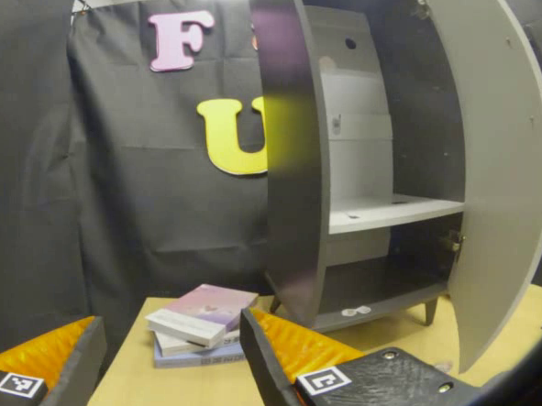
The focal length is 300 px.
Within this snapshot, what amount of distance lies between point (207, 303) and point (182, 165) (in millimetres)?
541

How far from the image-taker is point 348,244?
74.9cm

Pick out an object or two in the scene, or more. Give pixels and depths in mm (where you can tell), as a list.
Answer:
- dark grey cabinet [289,149]: 546 mm
- white shelf [390,211]

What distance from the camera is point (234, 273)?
96.7 cm

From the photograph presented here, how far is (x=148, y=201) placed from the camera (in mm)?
891

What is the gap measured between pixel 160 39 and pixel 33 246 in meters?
1.00

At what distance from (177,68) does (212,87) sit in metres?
0.17

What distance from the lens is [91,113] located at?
0.83 metres

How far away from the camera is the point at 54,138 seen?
0.71 m

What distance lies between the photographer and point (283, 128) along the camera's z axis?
0.57 metres

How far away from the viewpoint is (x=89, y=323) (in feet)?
0.42

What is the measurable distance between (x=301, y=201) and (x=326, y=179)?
97mm

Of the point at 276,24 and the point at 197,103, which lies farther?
the point at 197,103

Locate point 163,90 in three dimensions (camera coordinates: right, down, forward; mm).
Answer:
(-372, -468, 939)

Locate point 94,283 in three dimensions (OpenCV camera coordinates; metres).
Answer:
(-0.564, 0.337, 0.833)

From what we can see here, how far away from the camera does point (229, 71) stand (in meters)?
1.01

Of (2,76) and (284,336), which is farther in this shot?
(2,76)

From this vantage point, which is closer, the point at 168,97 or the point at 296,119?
the point at 296,119
